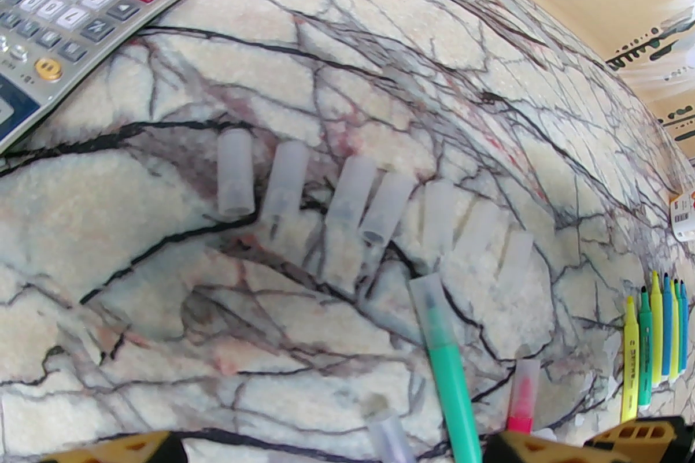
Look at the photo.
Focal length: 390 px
Operator: Poking the green pen near x=428, y=293 so it drifts toward the calculator near x=58, y=29: left or right side, as the camera sees it?
Robot: Right.
Operator: If pixel rows were numbered from the bottom of the photo upward, which of the pink pen near x=522, y=399 or the calculator near x=58, y=29 would sit on a higher-numbered row?
Robot: The calculator.
Operator: If a depth cutoff kept only the closer of the pink pen near x=522, y=399 and the calculator near x=58, y=29, would the pink pen near x=522, y=399 be kept?
Robot: No.
Operator: From the camera's view, does putting your hand on the right side of the calculator near x=58, y=29 and pushing move the calculator near x=58, y=29 toward the pink pen near x=522, y=399?
Robot: No.
Operator: If the pink pen near x=522, y=399 were pushed a little toward the left edge of the frame, would it get farther from the centre?
Robot: No.
Operator: If a torch held at the camera lights two identical objects, which ends up lit more strongly, the calculator near x=58, y=29 or the pink pen near x=522, y=399?
Robot: The calculator.
